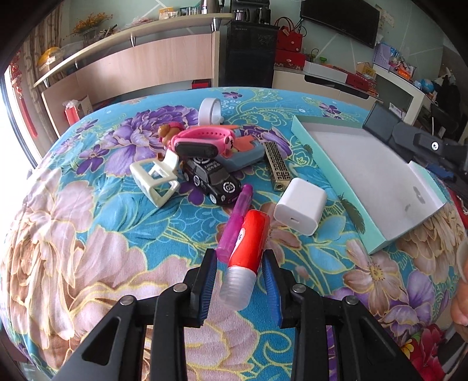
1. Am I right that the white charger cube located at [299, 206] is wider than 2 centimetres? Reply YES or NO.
YES
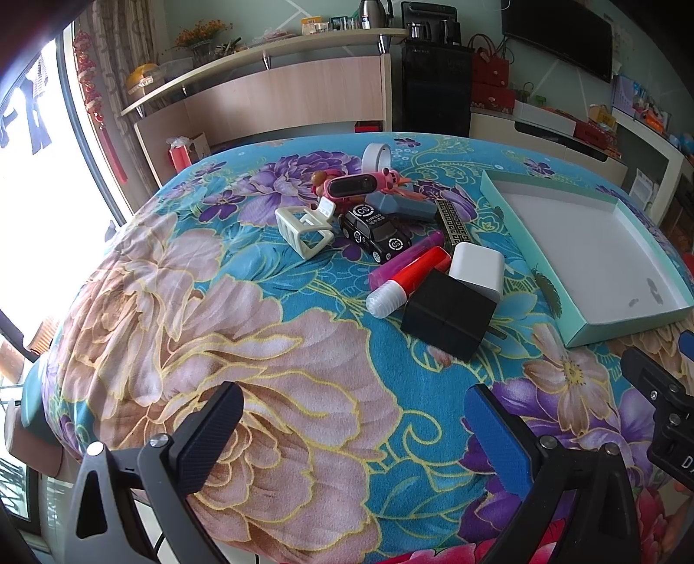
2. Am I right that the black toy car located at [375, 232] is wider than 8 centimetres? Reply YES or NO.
NO
